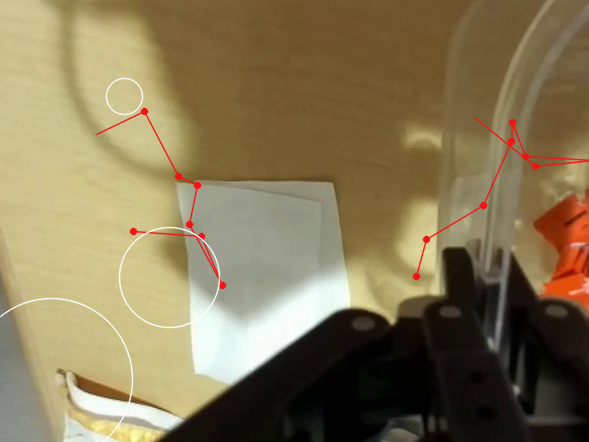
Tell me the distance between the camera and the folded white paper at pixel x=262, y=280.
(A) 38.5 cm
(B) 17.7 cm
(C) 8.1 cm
(A) 38.5 cm
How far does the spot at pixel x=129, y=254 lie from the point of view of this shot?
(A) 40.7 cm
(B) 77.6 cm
(A) 40.7 cm
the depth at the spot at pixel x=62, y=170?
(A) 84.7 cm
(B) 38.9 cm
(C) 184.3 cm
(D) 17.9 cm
(B) 38.9 cm
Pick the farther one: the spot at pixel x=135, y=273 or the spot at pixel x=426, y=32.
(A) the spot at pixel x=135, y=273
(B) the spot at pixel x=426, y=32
(A) the spot at pixel x=135, y=273
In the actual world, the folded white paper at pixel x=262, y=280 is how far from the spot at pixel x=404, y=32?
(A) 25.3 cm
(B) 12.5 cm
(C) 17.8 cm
(C) 17.8 cm
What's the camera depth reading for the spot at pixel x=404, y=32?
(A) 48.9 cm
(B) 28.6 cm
(B) 28.6 cm
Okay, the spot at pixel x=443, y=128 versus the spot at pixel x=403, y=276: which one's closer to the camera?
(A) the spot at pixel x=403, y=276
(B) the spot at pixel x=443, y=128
(B) the spot at pixel x=443, y=128
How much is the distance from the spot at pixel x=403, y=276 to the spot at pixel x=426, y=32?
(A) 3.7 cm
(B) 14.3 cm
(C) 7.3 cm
(B) 14.3 cm
